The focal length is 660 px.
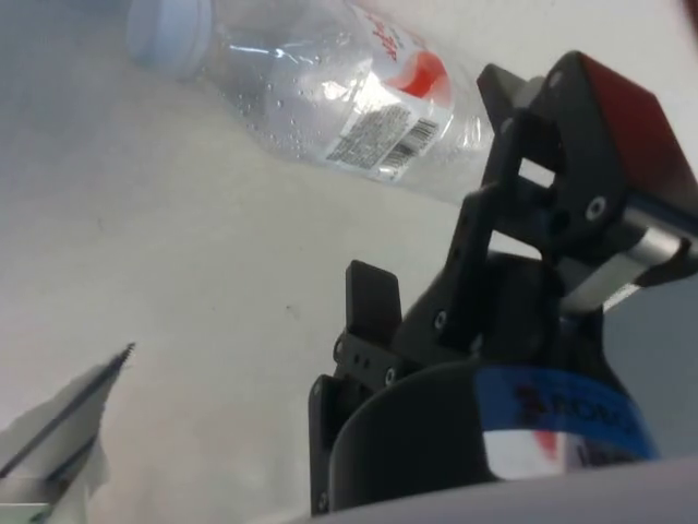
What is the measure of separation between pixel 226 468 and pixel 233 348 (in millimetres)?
194

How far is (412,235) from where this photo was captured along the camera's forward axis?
44.0 centimetres

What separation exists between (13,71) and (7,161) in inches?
1.70

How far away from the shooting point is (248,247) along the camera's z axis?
1.257ft

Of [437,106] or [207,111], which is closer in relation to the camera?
[437,106]

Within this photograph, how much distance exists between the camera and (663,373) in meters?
1.13

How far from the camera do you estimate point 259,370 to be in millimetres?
494

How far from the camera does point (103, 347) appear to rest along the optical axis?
399 mm

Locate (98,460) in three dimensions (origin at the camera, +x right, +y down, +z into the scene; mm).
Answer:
(-166, 122, 439)

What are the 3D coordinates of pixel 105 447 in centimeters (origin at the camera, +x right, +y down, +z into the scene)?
(-16.3, 11.5, 44.5)

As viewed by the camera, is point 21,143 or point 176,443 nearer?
point 21,143

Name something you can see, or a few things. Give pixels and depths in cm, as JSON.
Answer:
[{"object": "bottle", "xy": [349, 97], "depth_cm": 24.8}]

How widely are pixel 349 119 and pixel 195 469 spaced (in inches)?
16.47

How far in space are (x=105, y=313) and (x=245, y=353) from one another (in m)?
0.12

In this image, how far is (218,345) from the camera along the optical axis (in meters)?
0.45

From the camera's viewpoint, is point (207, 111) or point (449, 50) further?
point (449, 50)

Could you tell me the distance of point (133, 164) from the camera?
307 millimetres

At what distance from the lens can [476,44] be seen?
13.18 inches
